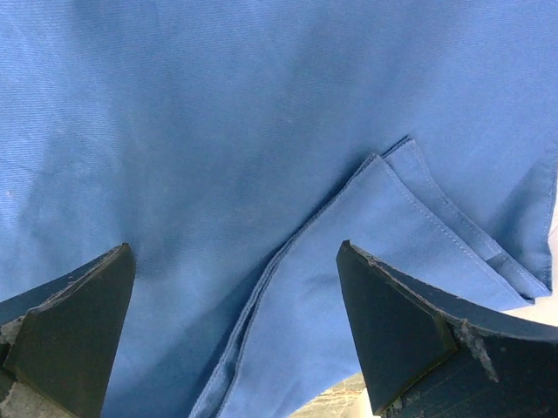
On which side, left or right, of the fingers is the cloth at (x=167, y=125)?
left
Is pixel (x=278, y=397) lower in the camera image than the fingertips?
yes
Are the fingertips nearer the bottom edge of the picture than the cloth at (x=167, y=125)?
yes
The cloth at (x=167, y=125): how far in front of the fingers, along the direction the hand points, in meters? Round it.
0.03
